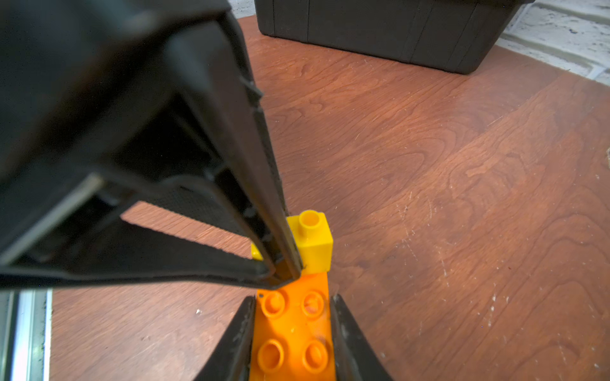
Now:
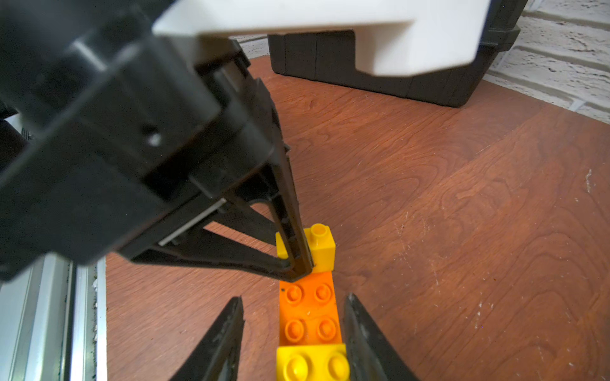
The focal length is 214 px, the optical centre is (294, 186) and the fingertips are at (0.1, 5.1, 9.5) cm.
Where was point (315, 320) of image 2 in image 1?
[301, 342]
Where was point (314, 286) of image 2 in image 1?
[303, 294]
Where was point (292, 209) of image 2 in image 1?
[257, 193]
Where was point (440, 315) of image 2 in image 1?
[448, 311]
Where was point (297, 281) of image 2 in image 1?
[280, 287]
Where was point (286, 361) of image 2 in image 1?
out of view
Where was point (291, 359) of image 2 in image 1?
out of view
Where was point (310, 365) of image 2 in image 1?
out of view
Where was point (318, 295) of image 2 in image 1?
[307, 306]
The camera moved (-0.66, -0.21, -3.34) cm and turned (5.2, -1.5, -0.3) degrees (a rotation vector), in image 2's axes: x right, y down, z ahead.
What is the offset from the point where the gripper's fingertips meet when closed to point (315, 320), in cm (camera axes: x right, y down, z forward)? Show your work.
Match in image 1: (301, 342)
Lens distortion: small
Without the rotation = (301, 342) rotated by (-5.2, 1.5, 0.3) degrees = (306, 374)
Shift in y = 374 - 320 = 54 px
Pixels from centre = 374 - 186 = 188 px
Depth = (focal length × move down - pixels from centre × move ahead) / shift = (214 × (-0.21) - 188 × (-3.34)) / 54 = (-44.94 - (-627.92)) / 54 = 582.98 / 54 = 10.8 cm
Right of the camera ≈ 1.1 cm
Down from the camera ≈ 6.3 cm
Offset = (right, down, depth) - fingertips = (1.1, 6.3, 10.8) - (0.1, 5.1, 9.5) = (1.0, 1.2, 1.3) cm
Between the fingers? maybe
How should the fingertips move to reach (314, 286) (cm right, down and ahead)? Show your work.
Match in image 1: (303, 294)
Lens distortion: small
Without the rotation = (303, 294) rotated by (-5.2, 1.5, 0.3) degrees = (309, 320)
Shift in y = 320 - 286 = 34 px
Pixels from centre = 320 - 186 = 134 px
Depth = (focal length × move down - pixels from centre × move ahead) / shift = (214 × (-0.21) - 134 × (-3.34)) / 34 = (-44.94 - (-447.56)) / 34 = 402.62 / 34 = 11.8 cm
Right of the camera ≈ 1.1 cm
Down from the camera ≈ 5.2 cm
Offset = (right, down, depth) - fingertips = (1.1, 5.2, 11.8) - (0.1, 5.1, 9.5) = (1.0, 0.1, 2.3) cm
Between the fingers? no
